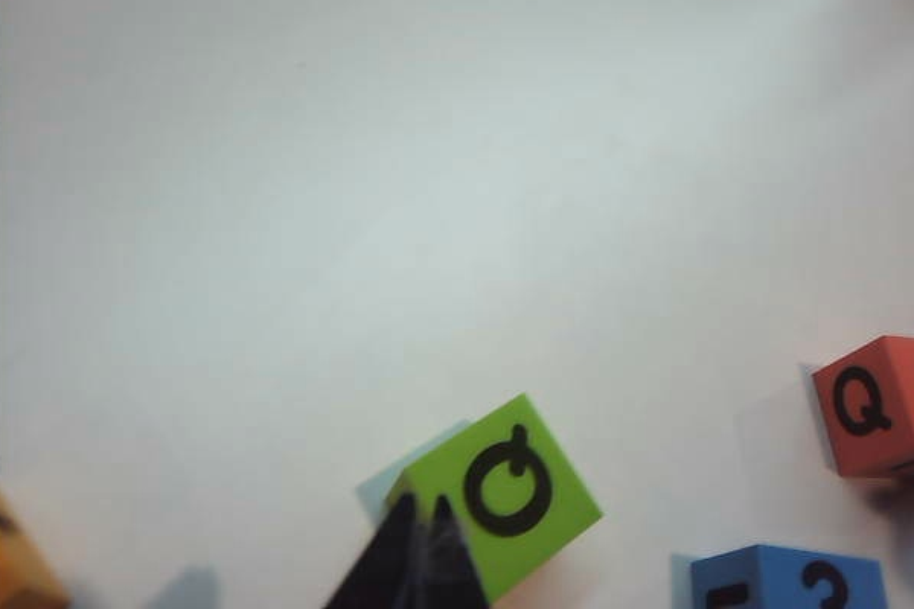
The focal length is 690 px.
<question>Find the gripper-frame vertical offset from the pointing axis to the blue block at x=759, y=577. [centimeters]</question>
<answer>down by 14.0 centimeters</answer>
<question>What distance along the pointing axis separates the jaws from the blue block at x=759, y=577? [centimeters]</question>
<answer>9.2 centimeters</answer>
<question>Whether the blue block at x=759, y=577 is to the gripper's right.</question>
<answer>yep</answer>
